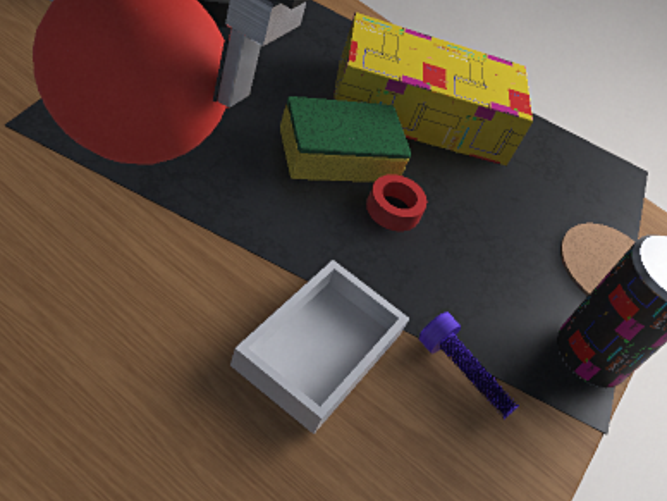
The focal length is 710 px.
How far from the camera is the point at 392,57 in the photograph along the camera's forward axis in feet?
2.179

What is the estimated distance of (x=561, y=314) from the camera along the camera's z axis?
59.8 cm

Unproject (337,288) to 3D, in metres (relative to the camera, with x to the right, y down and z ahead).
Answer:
(0.004, 0.029, 0.549)

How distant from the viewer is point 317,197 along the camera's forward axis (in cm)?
61.3

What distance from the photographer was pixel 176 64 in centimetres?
27.6

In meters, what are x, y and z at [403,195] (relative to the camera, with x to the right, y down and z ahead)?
(0.063, -0.049, 0.632)

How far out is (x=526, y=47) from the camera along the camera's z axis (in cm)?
256.5

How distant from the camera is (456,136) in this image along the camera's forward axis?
685 millimetres

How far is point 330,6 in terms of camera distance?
2.649ft

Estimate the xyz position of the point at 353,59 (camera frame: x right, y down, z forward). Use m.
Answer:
(0.019, -0.173, 0.646)

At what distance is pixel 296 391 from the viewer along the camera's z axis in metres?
0.467

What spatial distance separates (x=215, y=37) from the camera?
294mm

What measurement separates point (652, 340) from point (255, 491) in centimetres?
29.6
